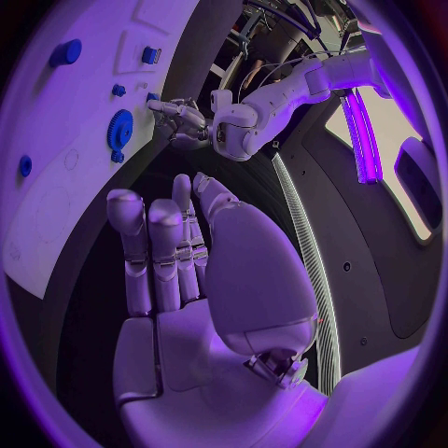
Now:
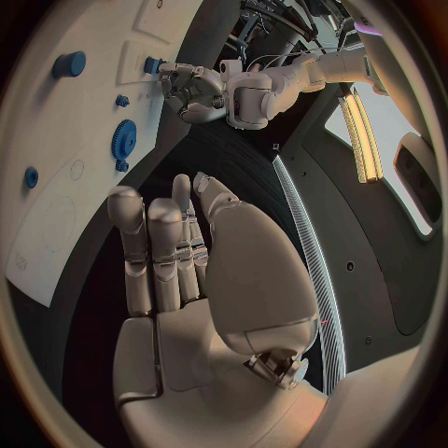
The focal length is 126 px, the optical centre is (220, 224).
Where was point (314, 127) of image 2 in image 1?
[314, 126]
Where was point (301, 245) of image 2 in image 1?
[299, 244]
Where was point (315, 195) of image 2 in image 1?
[313, 195]
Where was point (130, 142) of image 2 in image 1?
[126, 132]
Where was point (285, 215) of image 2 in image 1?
[283, 213]
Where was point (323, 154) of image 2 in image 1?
[323, 154]
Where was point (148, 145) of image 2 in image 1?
[145, 136]
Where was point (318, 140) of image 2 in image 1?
[319, 140]
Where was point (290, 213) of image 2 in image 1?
[289, 211]
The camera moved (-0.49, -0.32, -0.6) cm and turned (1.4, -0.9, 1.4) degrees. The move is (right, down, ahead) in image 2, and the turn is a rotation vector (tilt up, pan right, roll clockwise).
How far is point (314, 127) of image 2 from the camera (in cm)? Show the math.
Match in image 1: (314, 126)
Lens distortion: too large to triangulate
Depth ≈ 184.7 cm
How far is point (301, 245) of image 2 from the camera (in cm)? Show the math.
Match in image 1: (299, 244)
Lens distortion: too large to triangulate
Depth ≈ 142.3 cm
